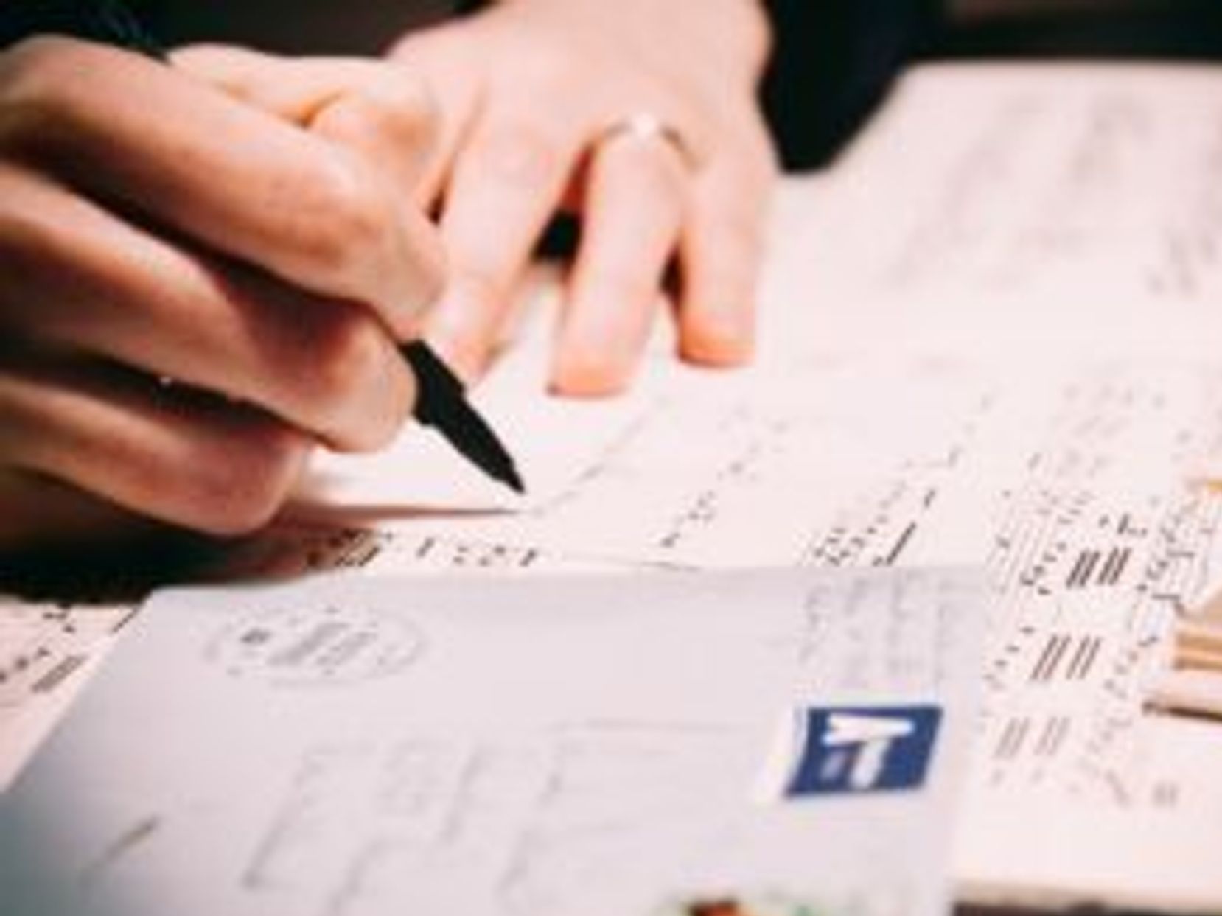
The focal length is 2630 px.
How far is the blue stamp at [864, 750] to the gold ring at [648, 133]?
25.4 cm
depth from camera for the gold ring
59.6 cm
Estimate how far from the lens the spot at [499, 627] is.
41.1 cm
Tell me the distance between the camera and the blue stamp.
37.3 cm
